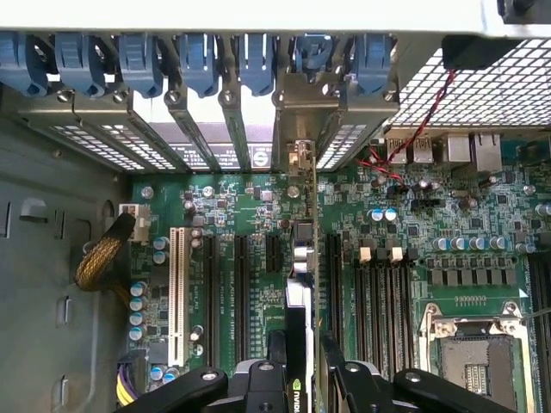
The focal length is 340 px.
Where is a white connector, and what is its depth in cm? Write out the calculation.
Location: (177, 292)
Edges: (177, 365), (180, 227)
Span in pixels = sqrt((180 - 177)**2 + (365 - 227)**2) = 138 px
Physical span ~ 8.6 cm
Distance = focal length * physical span / span in pixels = 340 * 8.6 / 138 = 21.2 cm
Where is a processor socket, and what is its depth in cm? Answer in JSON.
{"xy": [468, 353], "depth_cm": 22.5}
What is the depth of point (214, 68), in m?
0.116
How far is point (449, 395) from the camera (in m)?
0.081
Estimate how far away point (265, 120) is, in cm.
14.5
